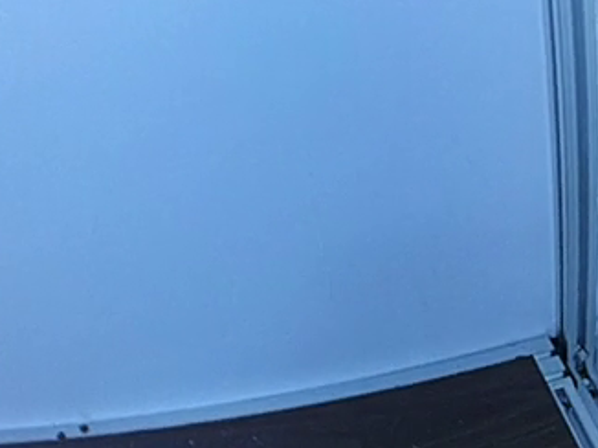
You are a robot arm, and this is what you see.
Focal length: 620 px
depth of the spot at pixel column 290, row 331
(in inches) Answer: About 21.3 inches
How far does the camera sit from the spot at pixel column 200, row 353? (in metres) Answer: About 0.553 metres
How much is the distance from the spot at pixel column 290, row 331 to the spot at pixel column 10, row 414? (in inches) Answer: About 12.8 inches
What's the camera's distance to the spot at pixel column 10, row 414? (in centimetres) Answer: About 59.5 centimetres
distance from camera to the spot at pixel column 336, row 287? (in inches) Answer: About 20.4 inches
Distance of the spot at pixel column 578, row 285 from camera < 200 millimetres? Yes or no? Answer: No
